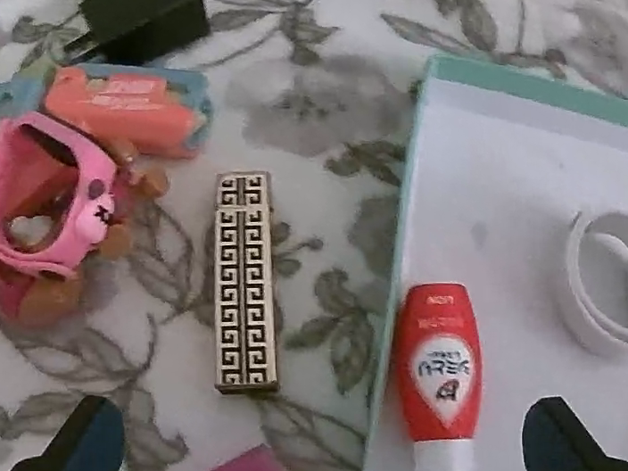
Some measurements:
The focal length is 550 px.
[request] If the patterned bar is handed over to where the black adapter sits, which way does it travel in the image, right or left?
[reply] left
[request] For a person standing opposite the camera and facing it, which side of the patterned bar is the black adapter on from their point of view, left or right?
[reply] right
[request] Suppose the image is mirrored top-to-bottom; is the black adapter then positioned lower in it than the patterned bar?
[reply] yes
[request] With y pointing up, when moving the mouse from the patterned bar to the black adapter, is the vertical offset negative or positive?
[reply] positive
